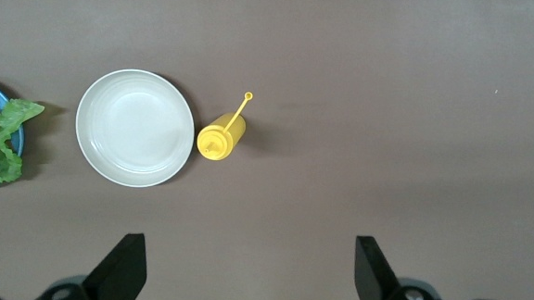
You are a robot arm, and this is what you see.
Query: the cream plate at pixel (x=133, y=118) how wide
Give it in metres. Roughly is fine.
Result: 0.20 metres
